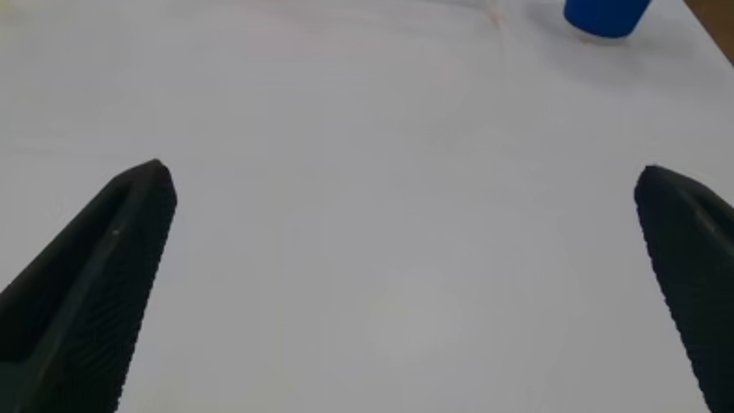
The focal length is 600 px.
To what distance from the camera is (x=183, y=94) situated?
373 millimetres

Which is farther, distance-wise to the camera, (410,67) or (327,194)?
(410,67)

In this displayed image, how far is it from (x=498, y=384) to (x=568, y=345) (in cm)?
4.3

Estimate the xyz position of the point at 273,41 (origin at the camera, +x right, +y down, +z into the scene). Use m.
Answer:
(-0.067, -0.119, 0.432)

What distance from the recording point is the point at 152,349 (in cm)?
24.6

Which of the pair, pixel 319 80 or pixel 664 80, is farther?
pixel 664 80

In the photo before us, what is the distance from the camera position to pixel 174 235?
0.952 ft

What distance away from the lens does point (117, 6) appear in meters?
0.441

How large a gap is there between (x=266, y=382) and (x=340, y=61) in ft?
0.825

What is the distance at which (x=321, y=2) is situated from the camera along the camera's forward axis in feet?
1.587

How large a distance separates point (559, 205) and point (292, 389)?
18.8cm

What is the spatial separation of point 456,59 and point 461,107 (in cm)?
6.1

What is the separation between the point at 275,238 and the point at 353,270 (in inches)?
1.66

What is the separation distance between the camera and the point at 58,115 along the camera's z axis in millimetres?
343

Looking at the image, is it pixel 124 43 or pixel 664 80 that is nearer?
pixel 124 43

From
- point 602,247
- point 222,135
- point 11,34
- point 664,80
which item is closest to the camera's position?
point 602,247

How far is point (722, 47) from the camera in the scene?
86.59 inches

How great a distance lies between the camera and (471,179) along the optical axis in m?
0.349

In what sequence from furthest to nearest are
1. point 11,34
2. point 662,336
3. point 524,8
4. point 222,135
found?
point 524,8 → point 11,34 → point 222,135 → point 662,336

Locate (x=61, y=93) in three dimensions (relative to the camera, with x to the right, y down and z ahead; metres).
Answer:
(-0.185, -0.069, 0.359)

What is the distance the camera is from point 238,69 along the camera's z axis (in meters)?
0.401

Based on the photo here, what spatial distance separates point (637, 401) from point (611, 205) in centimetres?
12.6

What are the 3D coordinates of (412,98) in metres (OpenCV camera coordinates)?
(0.030, -0.072, 0.401)
